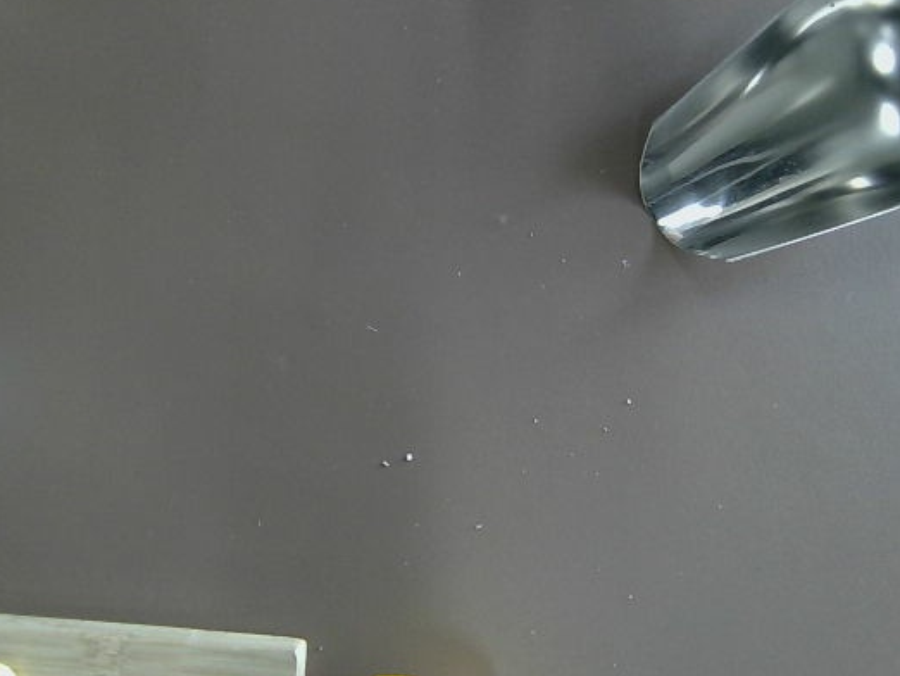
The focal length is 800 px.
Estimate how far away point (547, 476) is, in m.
0.364
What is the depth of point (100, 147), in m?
0.375
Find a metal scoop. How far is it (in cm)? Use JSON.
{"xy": [826, 114], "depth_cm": 32.9}
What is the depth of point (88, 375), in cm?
37.1
